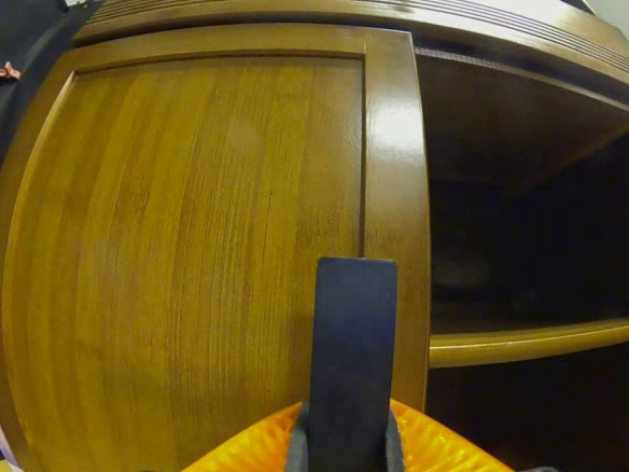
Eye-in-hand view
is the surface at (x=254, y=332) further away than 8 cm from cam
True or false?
True
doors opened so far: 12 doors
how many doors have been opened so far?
12 doors have been opened so far.
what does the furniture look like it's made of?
wood with a glossy finish
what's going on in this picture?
a gripper with a dark flat bar and orange parts is in front of a brown cabinet with a closed door on the left and open compartments on the right.
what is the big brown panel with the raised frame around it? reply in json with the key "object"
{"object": "cabinet door"}
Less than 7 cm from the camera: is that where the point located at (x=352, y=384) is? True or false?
False
